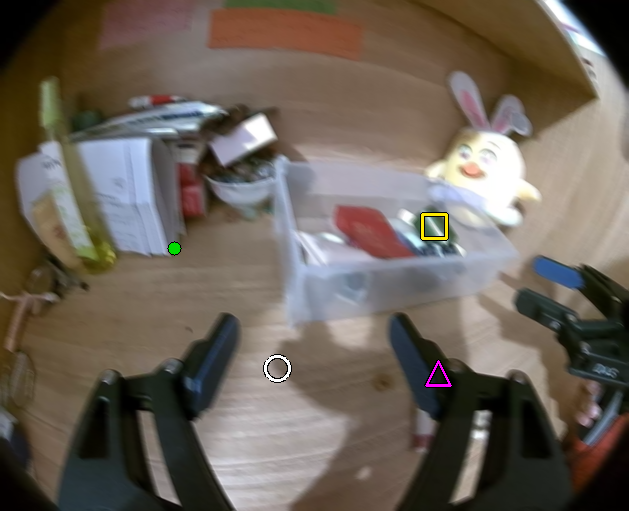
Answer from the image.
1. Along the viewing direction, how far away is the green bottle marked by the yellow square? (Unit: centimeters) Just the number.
26.8
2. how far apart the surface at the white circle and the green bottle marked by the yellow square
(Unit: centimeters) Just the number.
23.6
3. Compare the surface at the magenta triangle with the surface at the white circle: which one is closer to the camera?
surface at the magenta triangle
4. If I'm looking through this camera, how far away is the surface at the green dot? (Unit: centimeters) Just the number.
24.3
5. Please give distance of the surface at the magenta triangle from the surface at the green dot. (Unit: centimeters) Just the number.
27.1
